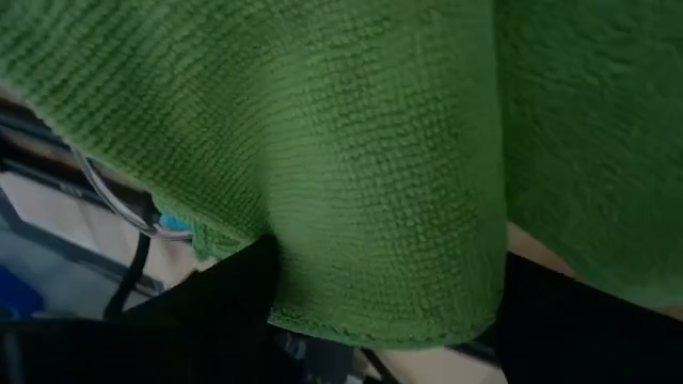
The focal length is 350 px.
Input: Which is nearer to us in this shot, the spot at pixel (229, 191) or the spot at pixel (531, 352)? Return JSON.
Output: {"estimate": "spot at pixel (531, 352)"}
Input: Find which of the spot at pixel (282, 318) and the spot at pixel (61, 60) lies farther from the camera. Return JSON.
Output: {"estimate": "spot at pixel (282, 318)"}
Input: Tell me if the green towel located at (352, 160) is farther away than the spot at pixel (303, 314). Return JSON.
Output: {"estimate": false}
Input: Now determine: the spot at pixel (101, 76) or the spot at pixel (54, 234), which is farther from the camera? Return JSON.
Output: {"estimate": "spot at pixel (54, 234)"}
